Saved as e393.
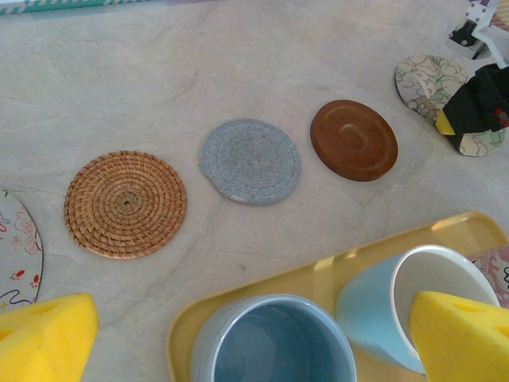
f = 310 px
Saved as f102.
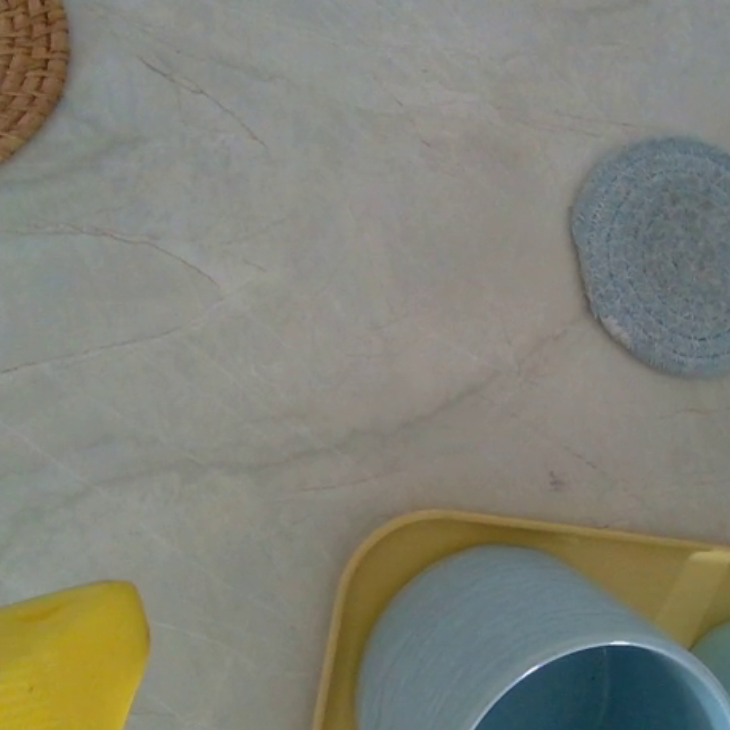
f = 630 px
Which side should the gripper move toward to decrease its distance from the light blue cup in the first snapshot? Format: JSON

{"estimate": "right"}

